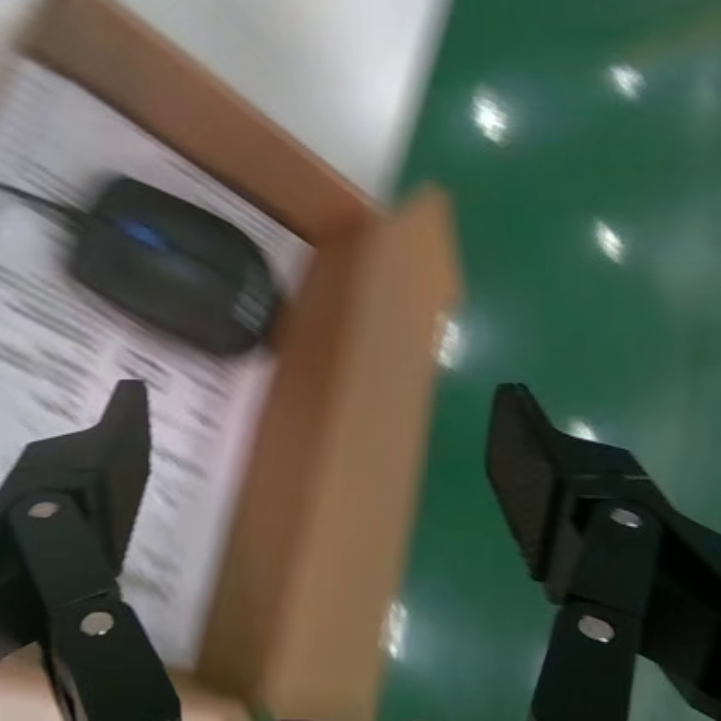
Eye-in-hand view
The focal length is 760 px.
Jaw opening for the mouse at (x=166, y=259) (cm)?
Just about 5.0 cm.
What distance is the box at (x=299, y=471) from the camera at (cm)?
The box at (x=299, y=471) sits about 29.6 cm away.
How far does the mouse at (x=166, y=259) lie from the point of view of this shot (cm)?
Approximately 28.4 cm.
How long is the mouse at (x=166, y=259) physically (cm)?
Looks like 8.5 cm.
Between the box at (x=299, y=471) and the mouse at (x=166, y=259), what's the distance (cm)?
It comes to 9.6 cm.
